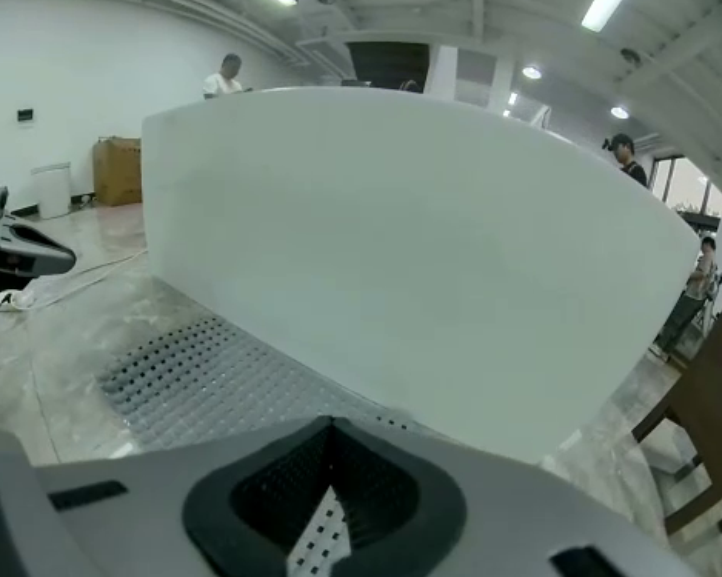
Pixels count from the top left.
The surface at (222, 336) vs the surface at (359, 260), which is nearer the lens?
the surface at (359, 260)

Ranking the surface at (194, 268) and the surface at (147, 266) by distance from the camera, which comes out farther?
the surface at (147, 266)

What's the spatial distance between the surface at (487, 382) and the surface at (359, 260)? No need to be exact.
319 millimeters

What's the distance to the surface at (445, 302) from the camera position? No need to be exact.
370 millimeters

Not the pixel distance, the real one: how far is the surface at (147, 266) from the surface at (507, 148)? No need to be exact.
1117 millimeters

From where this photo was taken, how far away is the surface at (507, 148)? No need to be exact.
270 millimeters

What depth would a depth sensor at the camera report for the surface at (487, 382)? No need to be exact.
385 millimeters

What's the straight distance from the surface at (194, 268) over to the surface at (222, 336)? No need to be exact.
225 millimeters

